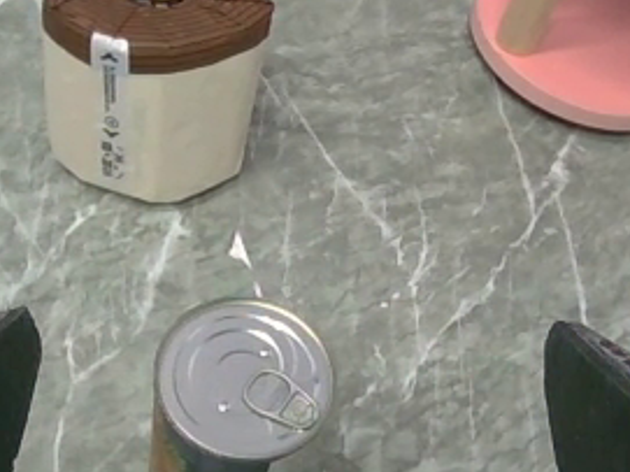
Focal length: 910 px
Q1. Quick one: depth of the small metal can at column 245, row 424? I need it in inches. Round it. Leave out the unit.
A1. 14

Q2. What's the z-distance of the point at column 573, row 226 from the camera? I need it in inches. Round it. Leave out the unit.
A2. 23

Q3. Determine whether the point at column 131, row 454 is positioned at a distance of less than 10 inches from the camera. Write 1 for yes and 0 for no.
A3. 0

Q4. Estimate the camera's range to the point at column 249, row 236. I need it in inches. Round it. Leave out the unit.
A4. 21

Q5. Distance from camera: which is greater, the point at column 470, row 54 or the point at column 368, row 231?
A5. point at column 470, row 54

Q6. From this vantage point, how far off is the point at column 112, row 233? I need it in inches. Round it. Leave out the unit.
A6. 21

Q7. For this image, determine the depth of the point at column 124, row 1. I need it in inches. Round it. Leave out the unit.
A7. 19

